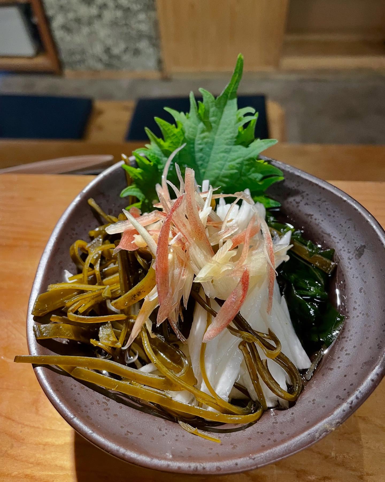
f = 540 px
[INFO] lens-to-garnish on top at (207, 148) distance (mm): 250
